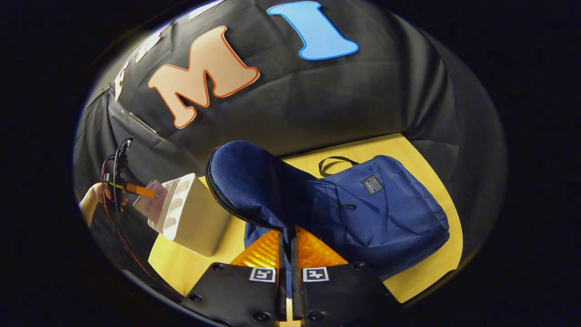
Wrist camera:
less depth (the spot at [299, 236] vs the spot at [269, 65]) ... the spot at [299, 236]
the spot at [302, 88] or the spot at [178, 176] farther away ... the spot at [178, 176]
sensor-to-spot at [297, 151] distance ... 51.0 cm
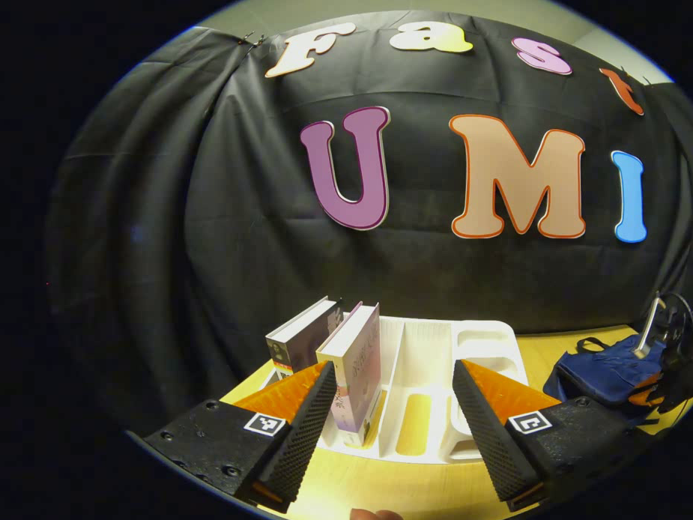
less depth (the spot at [221, 263] vs the spot at [452, 324]) ... the spot at [452, 324]
the spot at [351, 407] or the spot at [287, 208] farther away ... the spot at [287, 208]
sensor-to-spot at [569, 120] distance ... 27.0 cm
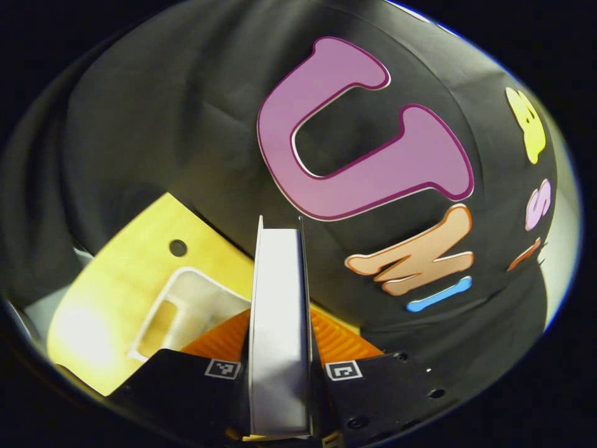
less depth (the spot at [180, 101] vs the spot at [245, 368]) ... the spot at [245, 368]
the spot at [166, 93] or the spot at [137, 298] farther away ... the spot at [137, 298]
sensor-to-spot at [287, 157] distance ... 32.1 cm
